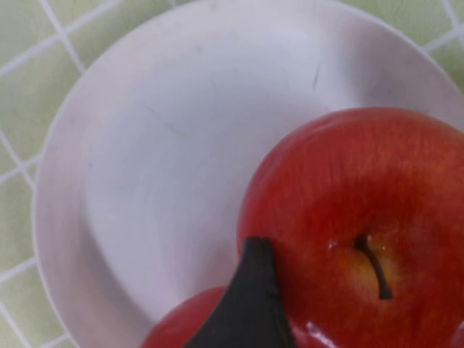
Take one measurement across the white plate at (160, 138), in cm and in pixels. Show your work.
Actual size ~ 18.3 cm
Opposite edges: (37, 253), (382, 23)
Apparent size = sqrt((382 - 37)**2 + (253 - 23)**2) = 415 px
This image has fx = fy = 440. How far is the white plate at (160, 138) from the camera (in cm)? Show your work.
Distance = focal length * actual size / apparent size = 440 * 18.3 / 415 = 19.4 cm
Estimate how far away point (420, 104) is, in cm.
18.8
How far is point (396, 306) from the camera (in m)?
0.104
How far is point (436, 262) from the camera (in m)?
0.105
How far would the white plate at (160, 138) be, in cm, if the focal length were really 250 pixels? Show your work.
Distance = focal length * actual size / apparent size = 250 * 18.3 / 415 = 11.0 cm
